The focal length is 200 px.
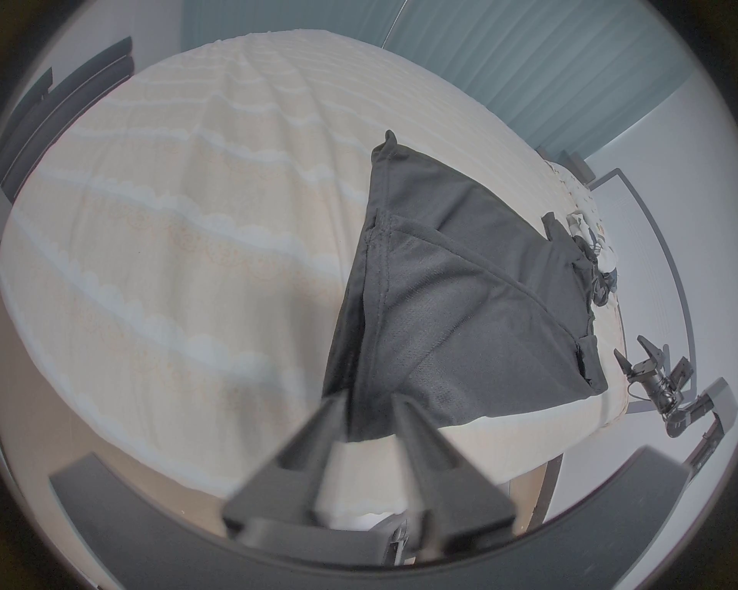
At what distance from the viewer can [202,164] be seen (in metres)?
0.114

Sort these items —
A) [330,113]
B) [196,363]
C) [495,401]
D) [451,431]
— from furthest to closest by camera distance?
[330,113], [495,401], [451,431], [196,363]

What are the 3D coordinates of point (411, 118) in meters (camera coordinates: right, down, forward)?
(0.071, -0.293, 0.260)

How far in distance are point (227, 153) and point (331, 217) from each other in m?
0.113

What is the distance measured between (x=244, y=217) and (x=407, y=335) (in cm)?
13.9

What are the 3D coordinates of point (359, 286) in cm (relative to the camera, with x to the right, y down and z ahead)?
(-0.6, -0.5, 13.1)

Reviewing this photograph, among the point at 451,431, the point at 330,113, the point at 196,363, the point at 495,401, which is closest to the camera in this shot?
the point at 196,363

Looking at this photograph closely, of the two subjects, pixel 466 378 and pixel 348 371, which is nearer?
pixel 348 371

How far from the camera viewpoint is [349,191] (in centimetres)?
15.6

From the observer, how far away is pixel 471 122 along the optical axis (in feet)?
1.346

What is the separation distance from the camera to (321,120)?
173 mm

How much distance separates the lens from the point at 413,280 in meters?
0.148

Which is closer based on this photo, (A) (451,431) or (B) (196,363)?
(B) (196,363)

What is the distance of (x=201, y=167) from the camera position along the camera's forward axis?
0.372 feet

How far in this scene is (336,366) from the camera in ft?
0.375

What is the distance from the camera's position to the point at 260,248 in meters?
0.117

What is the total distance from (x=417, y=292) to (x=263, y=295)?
0.105 metres

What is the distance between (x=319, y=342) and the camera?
0.115m

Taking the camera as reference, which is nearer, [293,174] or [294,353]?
[294,353]

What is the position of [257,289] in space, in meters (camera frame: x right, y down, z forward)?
(-0.066, -0.003, 0.110)

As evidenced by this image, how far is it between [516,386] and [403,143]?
315 mm

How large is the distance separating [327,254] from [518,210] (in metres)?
0.369

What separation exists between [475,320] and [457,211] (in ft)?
0.397
